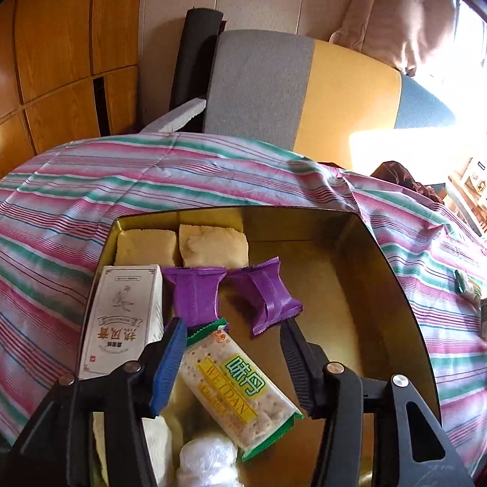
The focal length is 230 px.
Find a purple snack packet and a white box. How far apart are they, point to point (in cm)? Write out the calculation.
Purple snack packet: pixel (195, 284), depth ≈ 18.9 cm
White box: pixel (126, 315), depth ≈ 15.0 cm
Gap across the image ≈ 4.9 cm
Depth gap = 18.9 − 15.0 = 3.9 cm
Total distance = √(gap across the image² + depth gap²) = √(4.9² + 3.9²) = 6.3 cm
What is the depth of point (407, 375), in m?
0.155
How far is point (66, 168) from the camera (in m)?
0.371
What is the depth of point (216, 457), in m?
0.105
